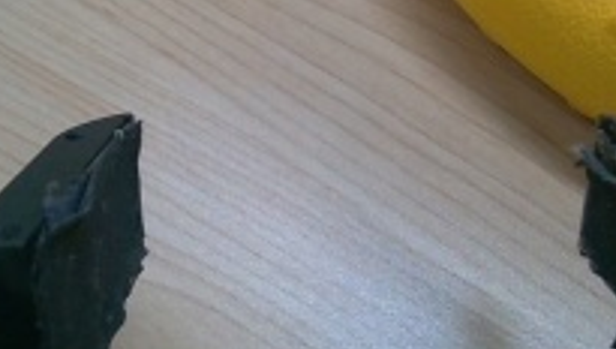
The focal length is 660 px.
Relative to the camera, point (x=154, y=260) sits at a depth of 0.140m.
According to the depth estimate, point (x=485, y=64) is 0.164m from the camera.
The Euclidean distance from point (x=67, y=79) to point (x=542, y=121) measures 0.118m.
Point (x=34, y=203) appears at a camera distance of 0.071m.
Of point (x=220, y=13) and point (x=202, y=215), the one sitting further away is point (x=220, y=13).
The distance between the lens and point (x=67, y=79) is 0.163m.
